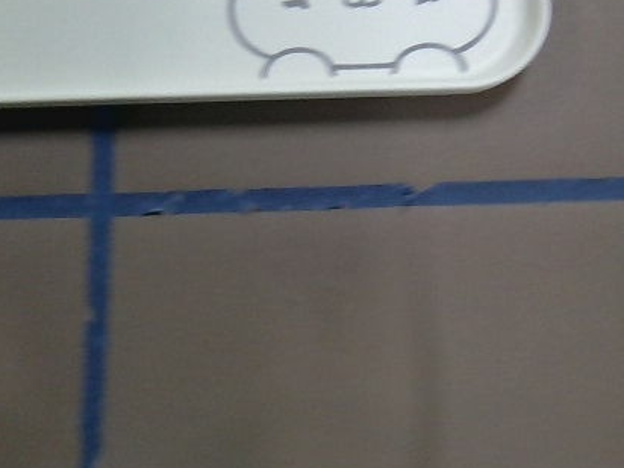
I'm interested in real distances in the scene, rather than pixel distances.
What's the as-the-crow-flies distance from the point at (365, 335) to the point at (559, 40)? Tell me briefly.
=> ~14.9 cm
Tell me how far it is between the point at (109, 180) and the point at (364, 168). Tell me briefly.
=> Roughly 10.6 cm in a straight line.
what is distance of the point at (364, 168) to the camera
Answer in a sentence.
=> The camera is 29.0 cm from the point at (364, 168).
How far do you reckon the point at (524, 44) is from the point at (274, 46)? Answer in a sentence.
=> The distance is about 10.4 cm.
